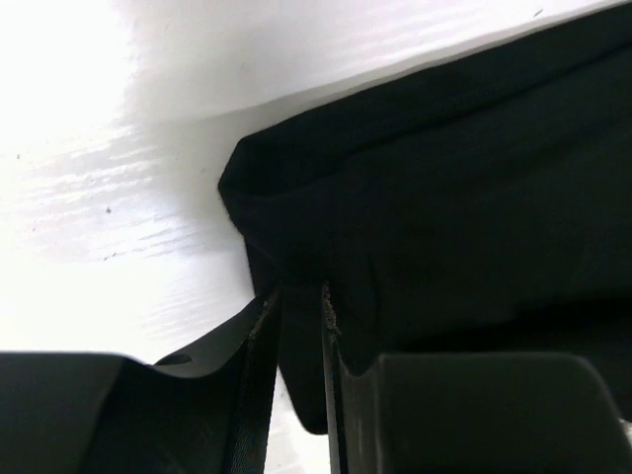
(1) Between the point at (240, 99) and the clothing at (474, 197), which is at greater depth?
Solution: The clothing at (474, 197)
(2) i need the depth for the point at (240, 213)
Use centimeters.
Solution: Roughly 15.0 centimeters
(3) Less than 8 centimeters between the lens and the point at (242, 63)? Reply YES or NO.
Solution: NO
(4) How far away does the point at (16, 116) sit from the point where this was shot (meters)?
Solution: Roughly 0.117 meters
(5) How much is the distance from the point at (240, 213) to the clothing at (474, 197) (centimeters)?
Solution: Roughly 10.8 centimeters
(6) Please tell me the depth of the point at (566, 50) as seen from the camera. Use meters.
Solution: Roughly 0.154 meters
